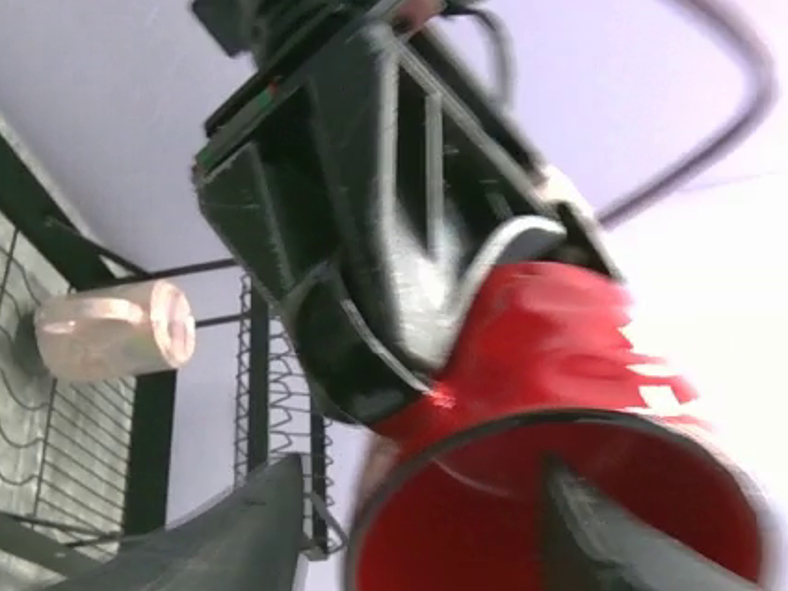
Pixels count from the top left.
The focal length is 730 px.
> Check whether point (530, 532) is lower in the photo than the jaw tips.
Yes.
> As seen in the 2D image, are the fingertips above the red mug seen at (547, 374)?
No.
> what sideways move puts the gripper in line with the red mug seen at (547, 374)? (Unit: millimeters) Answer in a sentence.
Relative to the jaws, the side-to-side position of the red mug seen at (547, 374) is 25 millimeters to the right.
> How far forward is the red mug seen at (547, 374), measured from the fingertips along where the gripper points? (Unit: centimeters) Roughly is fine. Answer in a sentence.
Only counting the approach direction, the red mug seen at (547, 374) is forward of the fingertip plane by 1 centimeter.
